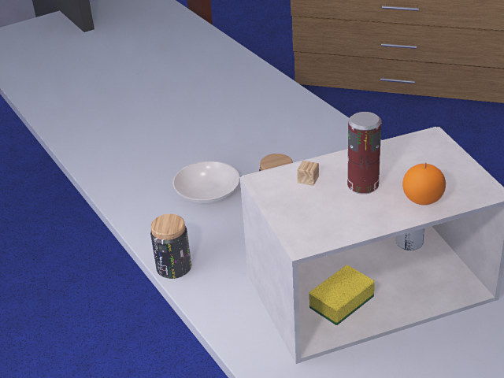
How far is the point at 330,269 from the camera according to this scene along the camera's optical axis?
1.58 meters

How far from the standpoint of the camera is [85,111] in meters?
2.14

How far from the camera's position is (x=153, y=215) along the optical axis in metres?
1.77

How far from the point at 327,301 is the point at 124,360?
95.7cm

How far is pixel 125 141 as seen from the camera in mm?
2010

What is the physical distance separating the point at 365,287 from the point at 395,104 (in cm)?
187.0

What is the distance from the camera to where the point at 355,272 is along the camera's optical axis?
151.5cm

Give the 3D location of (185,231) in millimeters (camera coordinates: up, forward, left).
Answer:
(-80, 1564, 125)

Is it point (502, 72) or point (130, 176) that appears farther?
point (502, 72)

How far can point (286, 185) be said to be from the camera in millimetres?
1437

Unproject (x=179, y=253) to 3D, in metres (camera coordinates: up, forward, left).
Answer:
(-0.122, 1.564, 0.136)

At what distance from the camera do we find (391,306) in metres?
1.50

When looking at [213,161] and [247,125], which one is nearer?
[213,161]

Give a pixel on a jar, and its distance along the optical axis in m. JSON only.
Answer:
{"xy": [170, 246], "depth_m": 1.546}

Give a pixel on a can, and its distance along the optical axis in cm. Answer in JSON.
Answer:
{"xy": [364, 152], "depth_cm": 134.9}

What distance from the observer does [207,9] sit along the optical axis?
322.8 centimetres

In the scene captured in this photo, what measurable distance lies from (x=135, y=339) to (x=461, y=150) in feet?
3.86

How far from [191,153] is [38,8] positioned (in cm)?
121.5

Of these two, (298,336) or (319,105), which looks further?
(319,105)
